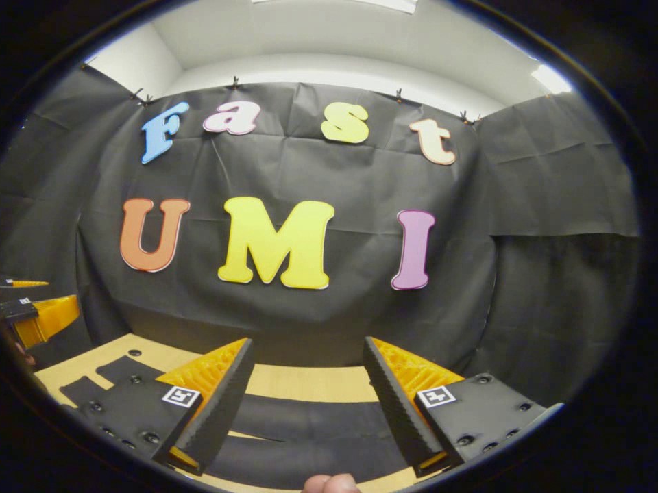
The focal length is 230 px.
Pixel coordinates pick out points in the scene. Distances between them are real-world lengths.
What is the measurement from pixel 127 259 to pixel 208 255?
14.07 inches

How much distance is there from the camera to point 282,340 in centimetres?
65.0

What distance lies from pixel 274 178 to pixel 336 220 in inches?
10.43

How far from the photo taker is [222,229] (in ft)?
2.086

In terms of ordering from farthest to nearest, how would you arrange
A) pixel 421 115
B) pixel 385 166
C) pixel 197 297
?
pixel 421 115 → pixel 385 166 → pixel 197 297

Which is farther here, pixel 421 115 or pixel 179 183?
pixel 421 115

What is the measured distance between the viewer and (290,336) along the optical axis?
65.1 centimetres

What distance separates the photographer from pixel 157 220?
585 mm

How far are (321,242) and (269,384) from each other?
0.547m

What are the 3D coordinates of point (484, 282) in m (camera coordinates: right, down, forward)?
(0.710, 0.175, 0.803)

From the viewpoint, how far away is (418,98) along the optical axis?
947mm

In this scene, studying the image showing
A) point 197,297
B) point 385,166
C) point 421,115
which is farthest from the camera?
point 421,115

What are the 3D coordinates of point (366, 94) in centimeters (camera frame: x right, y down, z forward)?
(21.5, -89.3, 87.0)

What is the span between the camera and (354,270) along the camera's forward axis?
2.288ft

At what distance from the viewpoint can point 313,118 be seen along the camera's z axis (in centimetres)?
77.5

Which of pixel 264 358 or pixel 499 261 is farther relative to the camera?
pixel 499 261

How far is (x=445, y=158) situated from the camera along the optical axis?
34.50 inches

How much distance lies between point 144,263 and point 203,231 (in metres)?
0.272

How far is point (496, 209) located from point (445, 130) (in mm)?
540

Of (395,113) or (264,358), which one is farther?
(395,113)

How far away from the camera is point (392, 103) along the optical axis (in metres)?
0.893

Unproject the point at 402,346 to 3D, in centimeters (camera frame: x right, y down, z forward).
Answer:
(29.3, 43.3, 73.7)

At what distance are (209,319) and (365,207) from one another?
67.8 centimetres
